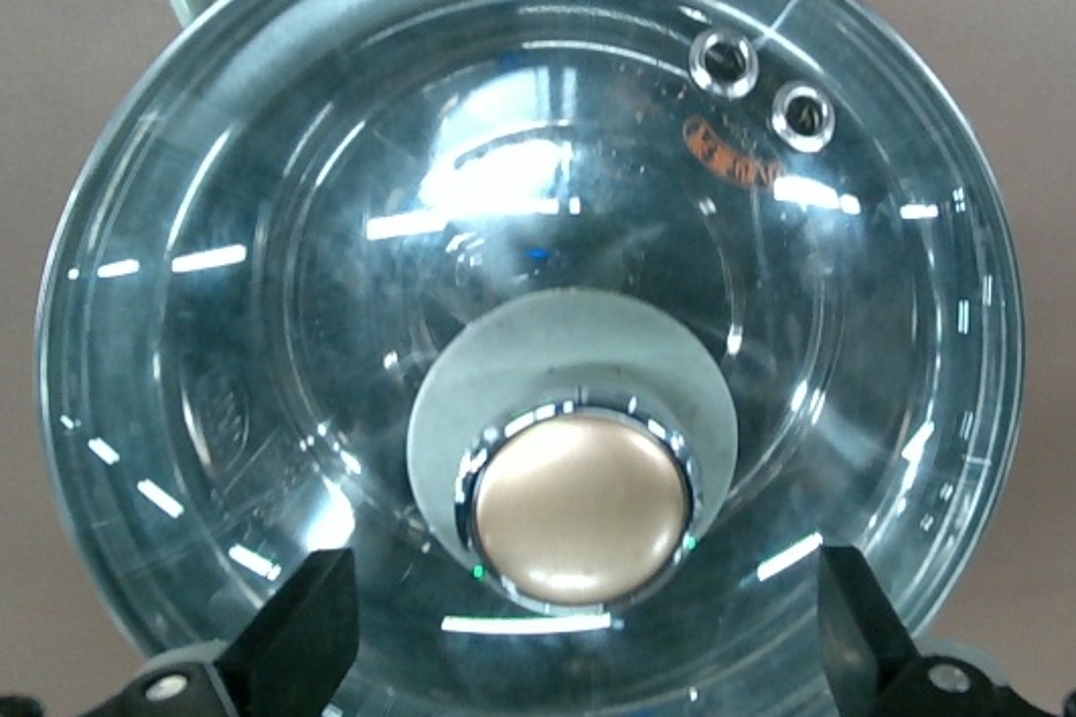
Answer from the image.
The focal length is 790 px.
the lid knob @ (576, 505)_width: 1.6in
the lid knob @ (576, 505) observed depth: 5.8in
